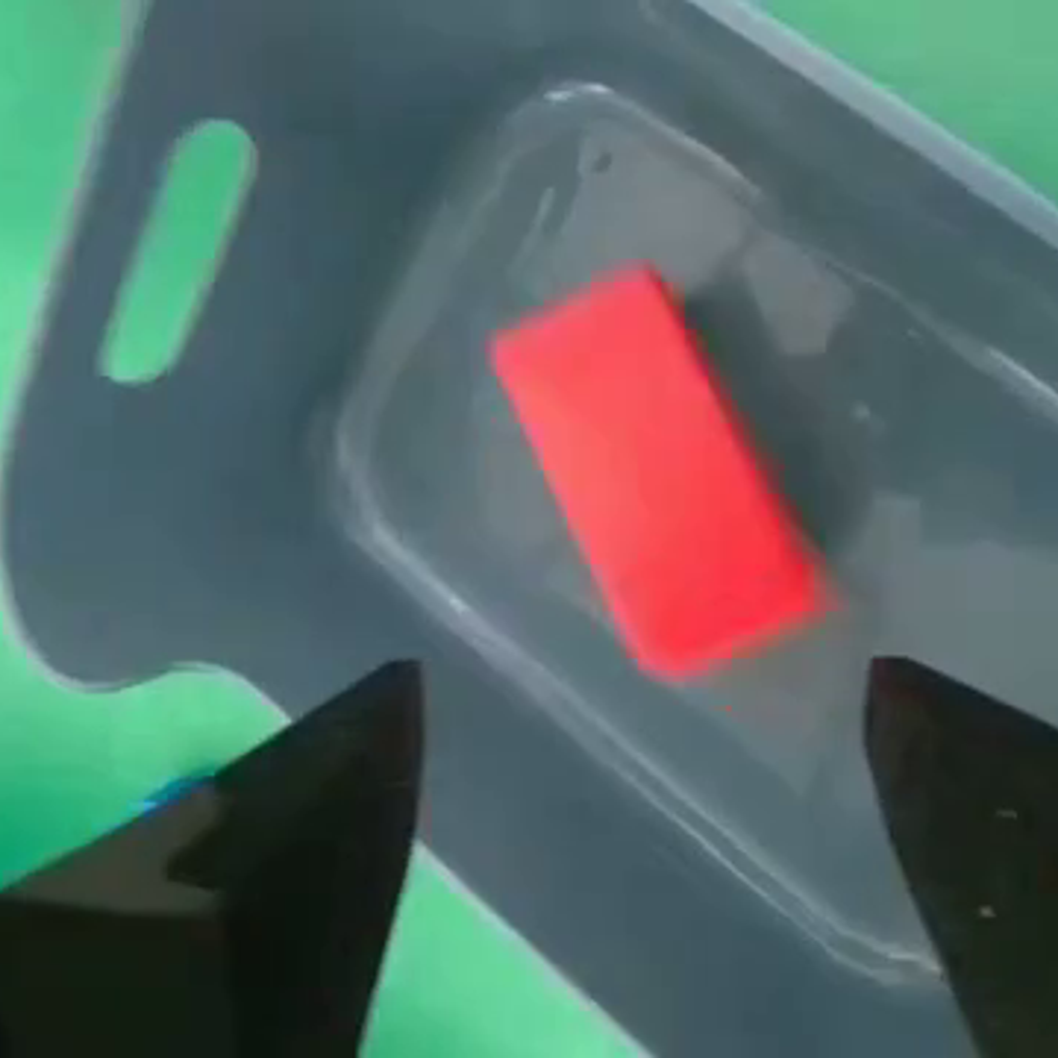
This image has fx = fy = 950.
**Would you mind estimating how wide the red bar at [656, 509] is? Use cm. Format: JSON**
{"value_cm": 3.2}

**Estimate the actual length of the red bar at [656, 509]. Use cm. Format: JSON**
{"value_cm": 6.3}

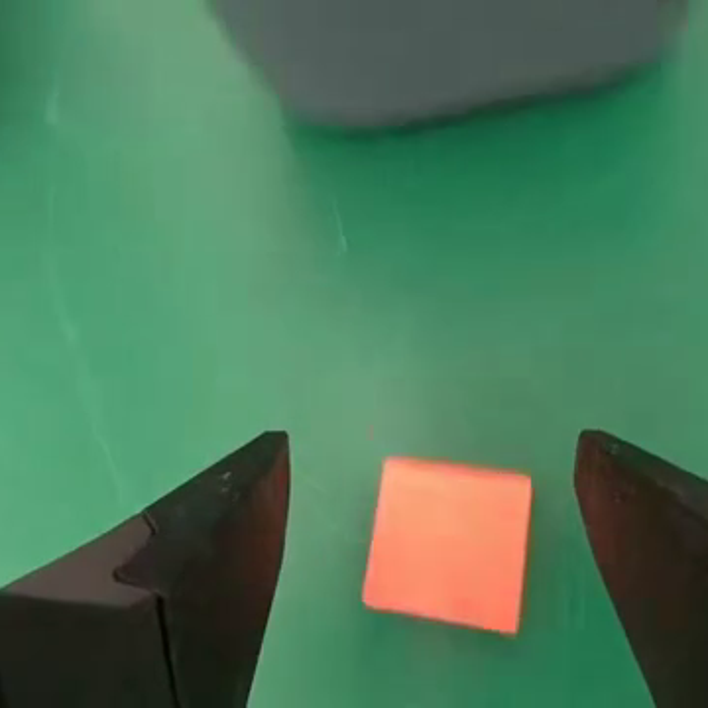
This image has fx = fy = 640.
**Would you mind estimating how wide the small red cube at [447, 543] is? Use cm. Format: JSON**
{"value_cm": 2.9}

